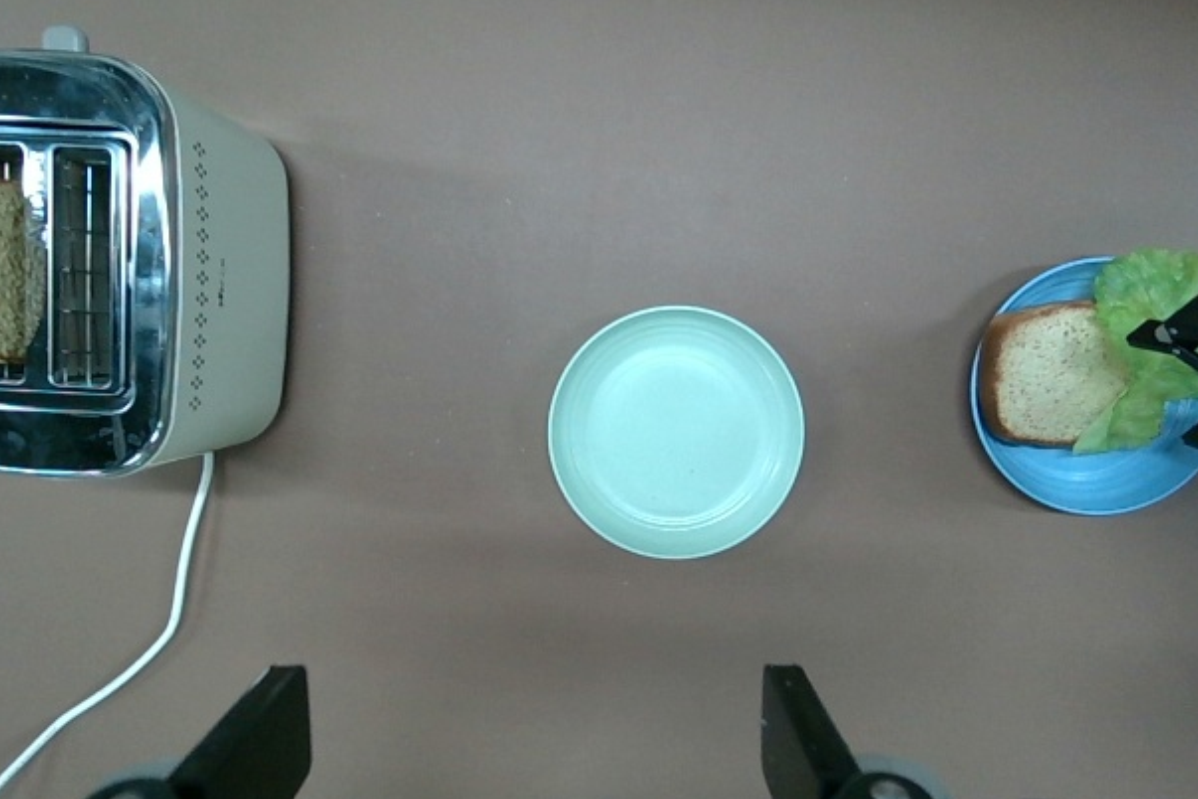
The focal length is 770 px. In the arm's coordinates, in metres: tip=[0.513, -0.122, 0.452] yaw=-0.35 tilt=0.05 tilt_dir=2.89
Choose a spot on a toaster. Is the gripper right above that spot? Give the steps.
Toaster: at (157, 201)
Where the gripper would land: (602, 414)
Offset right in the image ≈ -0.250 m
Offset up in the image ≈ 0.151 m
Image right, in the arm's axes = (cos(yaw), sin(yaw)) = (cos(-0.35), sin(-0.35)) = (0.939, -0.343)
Image up, in the arm's axes = (-sin(yaw), cos(yaw)) = (0.343, 0.939)
Move = offset right · image right + offset up · image up = -0.250 · (0.939, -0.343) + 0.151 · (0.343, 0.939) = (-0.183, 0.228) m
Goal = tip + move = (0.513, -0.122) + (-0.183, 0.228) = (0.330, 0.106) m
Distance to move = √((-0.183)² + 0.228²) = 0.292 m
Lined up (within 0.02 m)? 0.292 ≥ 0.02, so no
